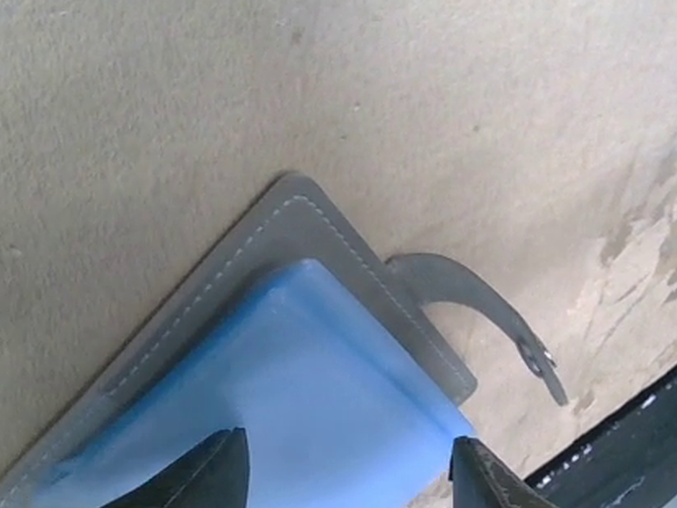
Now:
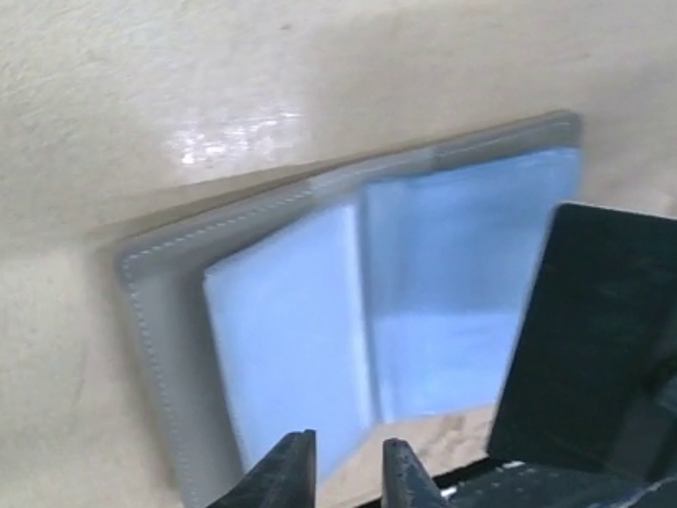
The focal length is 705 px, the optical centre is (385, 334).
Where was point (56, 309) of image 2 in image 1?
out of view
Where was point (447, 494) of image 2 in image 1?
out of view
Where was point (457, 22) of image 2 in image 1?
[286, 149]
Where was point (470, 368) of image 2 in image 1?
out of view
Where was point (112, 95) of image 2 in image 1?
out of view
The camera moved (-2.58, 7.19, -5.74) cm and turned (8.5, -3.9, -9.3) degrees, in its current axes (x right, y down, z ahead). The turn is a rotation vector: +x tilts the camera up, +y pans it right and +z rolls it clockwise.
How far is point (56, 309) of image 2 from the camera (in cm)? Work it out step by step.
Same point in image 1: out of view, so can't triangulate
Depth by eye ≈ 18.5 cm
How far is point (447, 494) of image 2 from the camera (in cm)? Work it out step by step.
Same point in image 1: out of view, so can't triangulate
Depth by eye ≈ 31.0 cm
